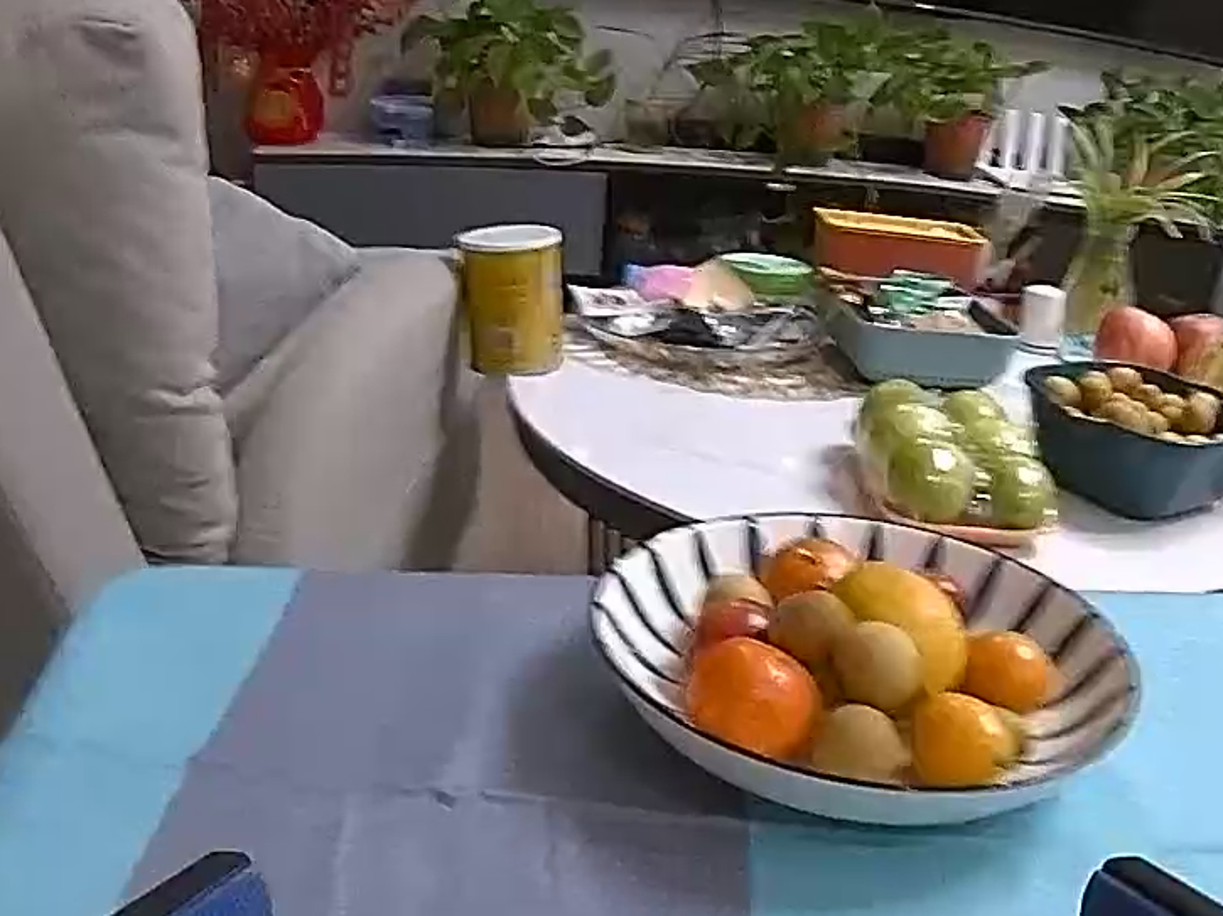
- Where would the yellow fruit at pixel x=879, y=594 land, top or bottom, once the image is given a quarter-turn clockwise?
1. bottom
2. top
- 1
- If this photo were printed on thin paper and viewed from the printed side, on which side would the yellow fruit at pixel x=879, y=594 be: left or right?
1. right
2. left
- 1
